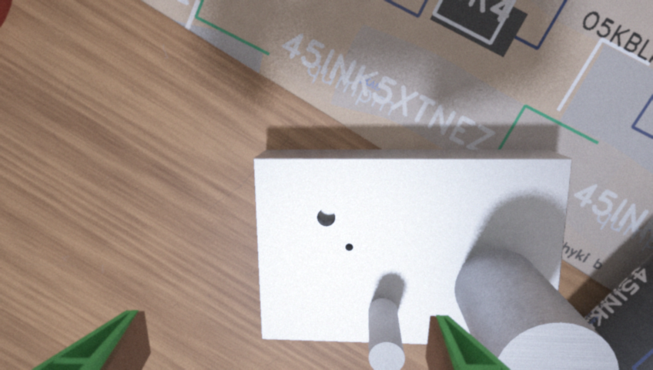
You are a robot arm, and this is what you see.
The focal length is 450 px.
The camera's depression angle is 77 deg.
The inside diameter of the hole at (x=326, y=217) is 0.9 centimetres.
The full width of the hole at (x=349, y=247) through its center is 0.4 centimetres.
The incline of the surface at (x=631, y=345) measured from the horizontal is 51 deg.
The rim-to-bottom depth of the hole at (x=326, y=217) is 0.9 centimetres.
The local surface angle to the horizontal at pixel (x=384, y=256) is 0 deg.
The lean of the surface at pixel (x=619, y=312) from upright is 9 deg.
